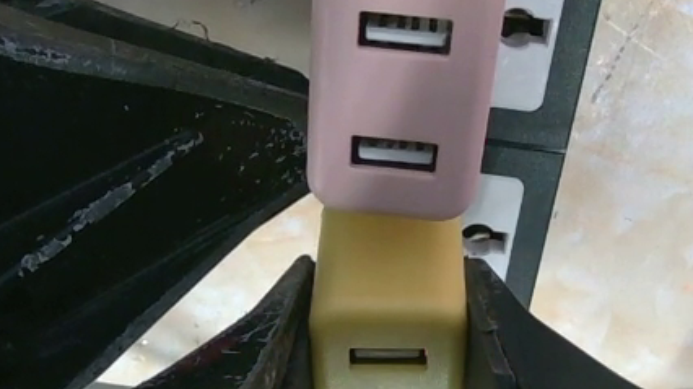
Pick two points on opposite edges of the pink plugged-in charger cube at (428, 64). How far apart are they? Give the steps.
Actual size ≈ 2.4 cm
Endpoints: (313, 54), (493, 71)
Apparent size = √((493 − 313)² + (71 − 54)²) = 181 px
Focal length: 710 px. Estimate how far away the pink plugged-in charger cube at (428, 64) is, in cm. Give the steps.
Distance from the camera = focal length × actual size / apparent size = 710 × 2.4 / 181 = 9.4 cm
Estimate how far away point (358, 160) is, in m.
0.103
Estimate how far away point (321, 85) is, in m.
0.097
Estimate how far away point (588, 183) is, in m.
0.187
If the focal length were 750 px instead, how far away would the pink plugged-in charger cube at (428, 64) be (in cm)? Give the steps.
Distance from the camera = focal length × actual size / apparent size = 750 × 2.4 / 181 = 9.9 cm
